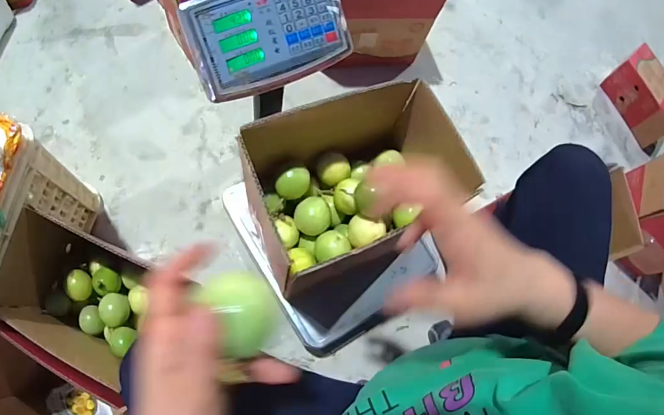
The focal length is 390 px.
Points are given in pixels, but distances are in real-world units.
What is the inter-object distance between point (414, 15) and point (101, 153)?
0.783m

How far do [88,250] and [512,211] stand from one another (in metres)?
0.718

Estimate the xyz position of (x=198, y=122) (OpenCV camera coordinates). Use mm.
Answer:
(-305, -198, 852)

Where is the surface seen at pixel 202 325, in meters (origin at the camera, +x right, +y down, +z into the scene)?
(-0.071, 0.066, 0.201)

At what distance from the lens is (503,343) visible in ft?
1.174

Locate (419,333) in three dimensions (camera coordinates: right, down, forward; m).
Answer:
(0.186, 0.260, 0.772)

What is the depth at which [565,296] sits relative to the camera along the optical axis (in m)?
0.247

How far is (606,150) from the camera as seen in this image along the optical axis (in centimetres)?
103.8

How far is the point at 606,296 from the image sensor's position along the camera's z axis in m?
0.253

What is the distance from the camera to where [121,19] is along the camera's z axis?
2.968ft

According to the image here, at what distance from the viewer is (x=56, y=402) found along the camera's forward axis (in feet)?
1.829

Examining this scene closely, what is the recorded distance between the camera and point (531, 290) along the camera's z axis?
244 mm

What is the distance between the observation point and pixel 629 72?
3.254 feet

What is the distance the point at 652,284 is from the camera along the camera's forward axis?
0.930m

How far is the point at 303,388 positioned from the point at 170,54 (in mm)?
853

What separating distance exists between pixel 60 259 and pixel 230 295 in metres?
0.576
